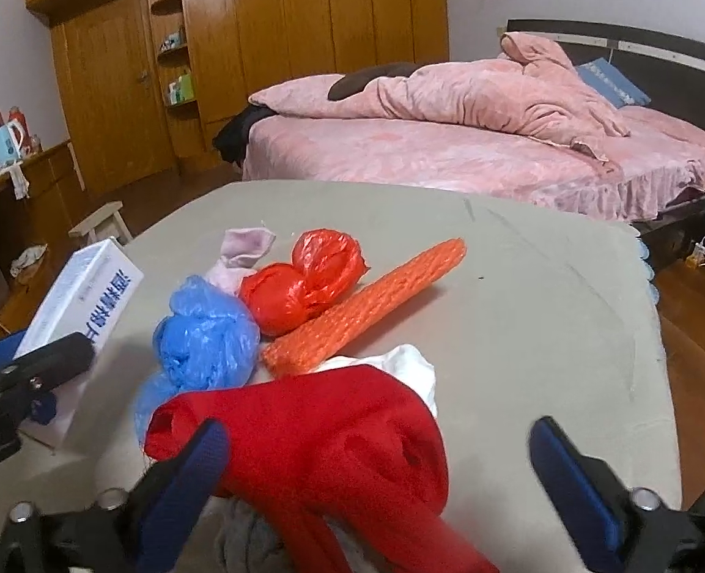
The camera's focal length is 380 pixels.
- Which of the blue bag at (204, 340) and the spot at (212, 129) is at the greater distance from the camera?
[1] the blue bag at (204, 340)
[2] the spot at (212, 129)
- 2
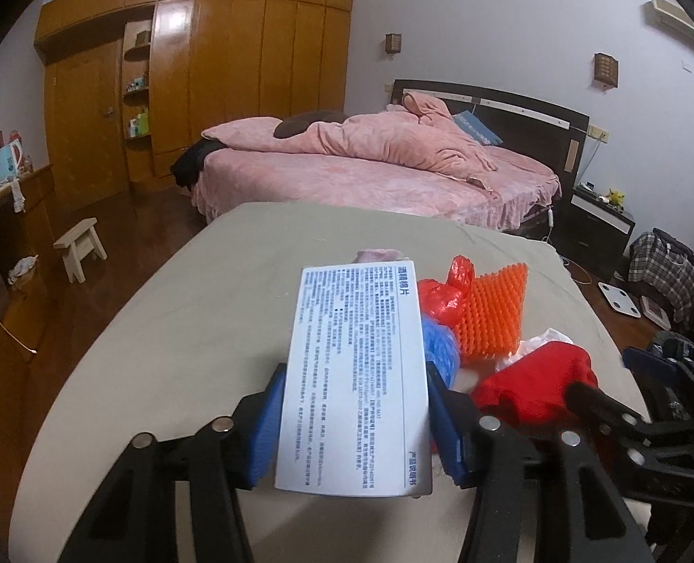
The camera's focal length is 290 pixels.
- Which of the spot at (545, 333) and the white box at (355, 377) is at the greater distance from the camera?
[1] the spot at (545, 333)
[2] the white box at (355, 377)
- 1
